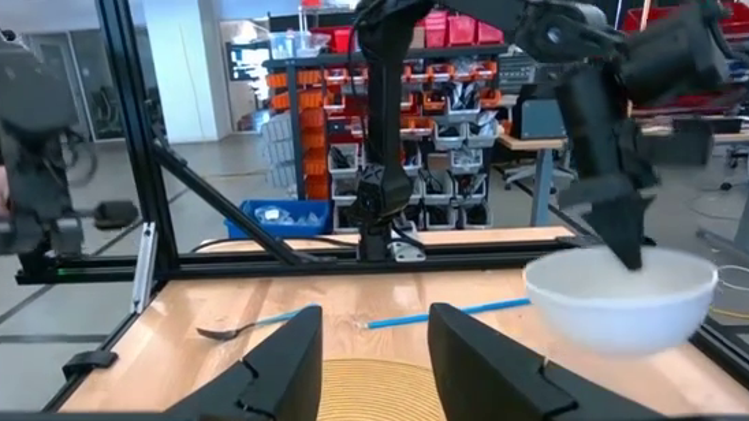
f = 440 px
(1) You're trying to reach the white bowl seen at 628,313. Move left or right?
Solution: The side of the gripper that the white bowl seen at 628,313 is on is the right.
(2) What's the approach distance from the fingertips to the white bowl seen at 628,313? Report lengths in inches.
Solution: Looking down the gripper's axis, the fingertips are behind the white bowl seen at 628,313 by 8.6 in.
